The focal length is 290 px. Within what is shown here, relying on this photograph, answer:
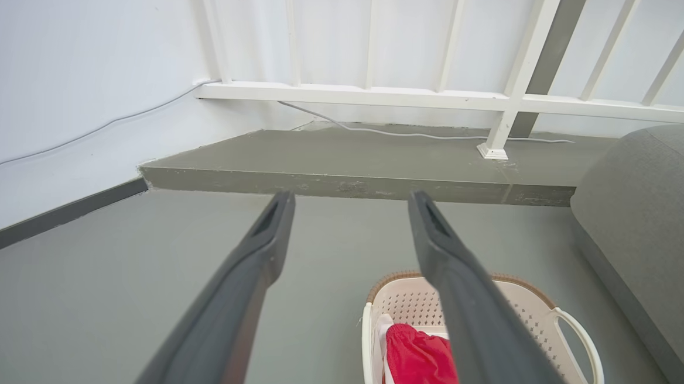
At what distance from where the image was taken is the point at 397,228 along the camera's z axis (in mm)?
713

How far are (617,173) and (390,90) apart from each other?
503 mm

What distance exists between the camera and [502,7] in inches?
31.75

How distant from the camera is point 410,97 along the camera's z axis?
739 mm

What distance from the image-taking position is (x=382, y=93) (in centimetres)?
73.5

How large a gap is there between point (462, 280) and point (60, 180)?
92.5cm

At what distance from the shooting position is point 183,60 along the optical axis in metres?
0.692

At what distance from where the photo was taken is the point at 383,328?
44.2 centimetres

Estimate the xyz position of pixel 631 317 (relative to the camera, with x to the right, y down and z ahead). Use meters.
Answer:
(0.509, 0.223, 0.485)

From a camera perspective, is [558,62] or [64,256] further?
[558,62]

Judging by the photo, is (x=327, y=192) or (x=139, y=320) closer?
(x=139, y=320)

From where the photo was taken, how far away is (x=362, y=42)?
73.6 cm

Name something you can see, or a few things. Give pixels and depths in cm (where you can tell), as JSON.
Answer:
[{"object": "white wall", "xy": [55, 99], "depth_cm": 57.8}, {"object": "basket", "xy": [523, 309]}]

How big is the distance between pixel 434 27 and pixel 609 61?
44.3cm

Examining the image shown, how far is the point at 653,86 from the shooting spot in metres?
0.718

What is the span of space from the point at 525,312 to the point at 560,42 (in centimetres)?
82.0

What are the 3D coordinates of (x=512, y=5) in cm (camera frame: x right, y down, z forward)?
(49.7, -54.6, 80.1)
